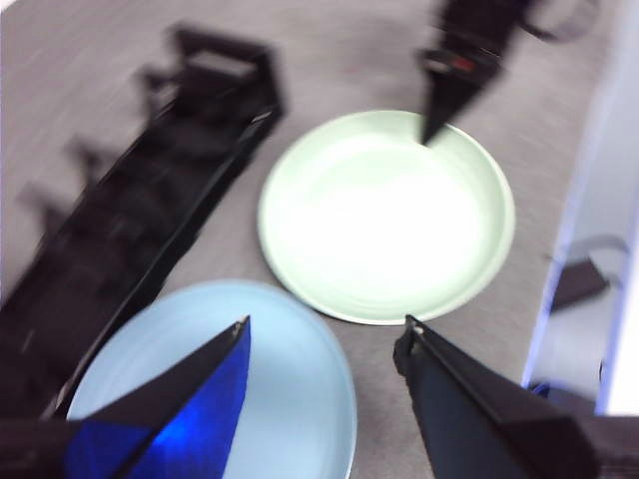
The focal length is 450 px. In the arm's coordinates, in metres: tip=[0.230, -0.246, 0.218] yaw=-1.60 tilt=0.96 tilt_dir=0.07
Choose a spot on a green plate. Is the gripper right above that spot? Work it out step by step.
Green plate: pixel (382, 227)
Spot straight below the gripper: (373, 452)
Error right in the picture: about 0.020 m
Error up in the picture: about 0.175 m
Picture right, in the arm's axes = (cos(yaw), sin(yaw)) = (cos(-1.60), sin(-1.60)) = (-0.029, -1.000)
Picture up, in the arm's axes = (-sin(yaw), cos(yaw)) = (1.000, -0.029)
Move = error right * picture right + error up * picture up = 0.020 * (-0.029, -1.000) + 0.175 * (1.000, -0.029) = (0.174, -0.025) m
Goal = tip + move = (0.230, -0.246) + (0.174, -0.025) = (0.404, -0.271) m
Distance to move = sqrt(0.174^2 + (-0.025)^2) = 0.176 m
Lined up (within 0.02 m)? 0.176 >= 0.02, so no
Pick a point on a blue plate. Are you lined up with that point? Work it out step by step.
Blue plate: pixel (296, 431)
Spot straight below the gripper: (373, 452)
Error right in the picture: about -0.051 m
Error up in the picture: about 0.014 m
Picture right, in the arm's axes = (cos(yaw), sin(yaw)) = (cos(-1.60), sin(-1.60)) = (-0.029, -1.000)
Picture up, in the arm's axes = (-sin(yaw), cos(yaw)) = (1.000, -0.029)
Move = error right * picture right + error up * picture up = -0.051 * (-0.029, -1.000) + 0.014 * (1.000, -0.029) = (0.015, 0.051) m
Goal = tip + move = (0.230, -0.246) + (0.015, 0.051) = (0.245, -0.195) m
Distance to move = sqrt(0.015^2 + 0.051^2) = 0.053 m
Lined up (within 0.02 m)? 0.053 >= 0.02, so no
